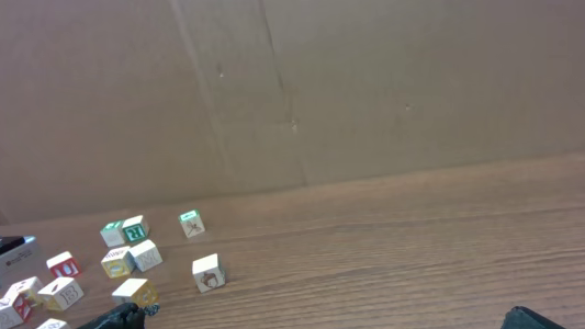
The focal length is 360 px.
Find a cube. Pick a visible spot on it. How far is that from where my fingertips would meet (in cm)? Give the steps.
Where the fingertips would meet: at (331, 324), depth ~ 9.5 cm
Cube: at (207, 270), depth ~ 41.7 cm
Forward = object depth - fingertip depth = 41.7 - 9.5 = 32.2 cm
Right of the fingertips ~ -14.6 cm
Down from the fingertips ~ 5.5 cm
Straight-line distance = sqrt(forward**2 + right**2 + down**2) = sqrt(32.2**2 + (-14.6)**2 + 5.5**2) = 35.8 cm
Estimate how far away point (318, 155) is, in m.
0.628
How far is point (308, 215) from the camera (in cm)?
55.0
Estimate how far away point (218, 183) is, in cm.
68.6
